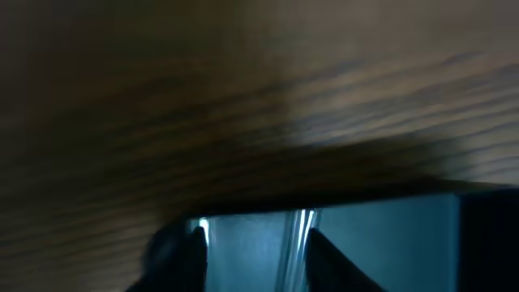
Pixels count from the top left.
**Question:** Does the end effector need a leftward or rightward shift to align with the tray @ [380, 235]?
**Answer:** right

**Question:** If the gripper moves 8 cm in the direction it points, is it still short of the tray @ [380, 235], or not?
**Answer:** no

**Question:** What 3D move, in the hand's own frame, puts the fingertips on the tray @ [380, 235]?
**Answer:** right 7.5 cm, down 4.7 cm and forward 5.5 cm

